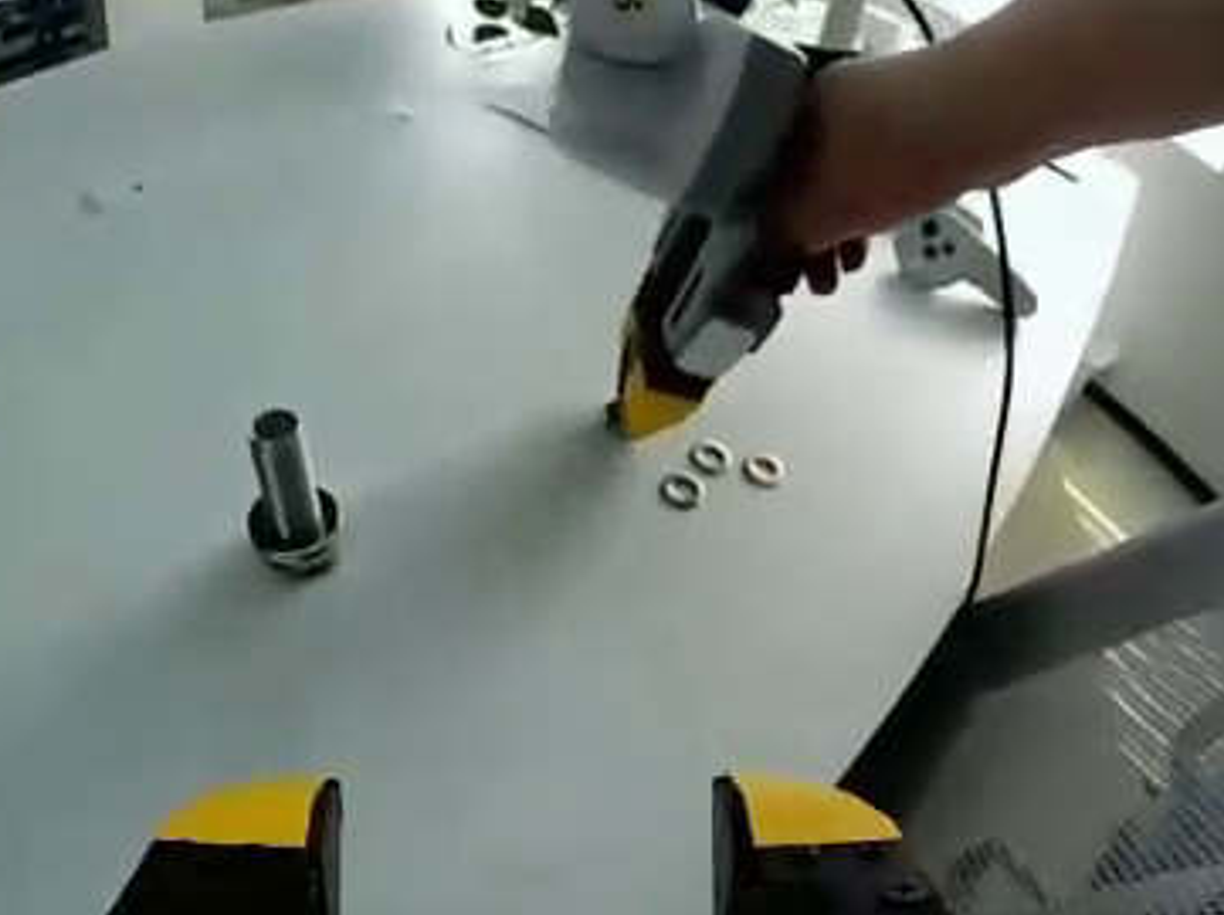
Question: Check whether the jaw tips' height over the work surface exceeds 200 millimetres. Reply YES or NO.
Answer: NO.

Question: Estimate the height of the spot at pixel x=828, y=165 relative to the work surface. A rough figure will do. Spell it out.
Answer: One hundred sixty-three millimetres.

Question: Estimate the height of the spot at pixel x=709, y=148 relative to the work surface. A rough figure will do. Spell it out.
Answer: One hundred sixty-one millimetres.

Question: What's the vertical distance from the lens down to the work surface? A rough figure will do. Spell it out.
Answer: Two hundred thirty-seven millimetres.

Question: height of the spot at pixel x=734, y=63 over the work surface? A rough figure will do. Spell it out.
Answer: One hundred eighty-nine millimetres.

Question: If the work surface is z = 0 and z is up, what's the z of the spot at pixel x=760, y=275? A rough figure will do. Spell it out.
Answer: One hundred nineteen millimetres.

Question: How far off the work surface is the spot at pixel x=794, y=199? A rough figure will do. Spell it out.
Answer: One hundred forty-eight millimetres.

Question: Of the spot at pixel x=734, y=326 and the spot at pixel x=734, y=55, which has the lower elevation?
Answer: The spot at pixel x=734, y=326.

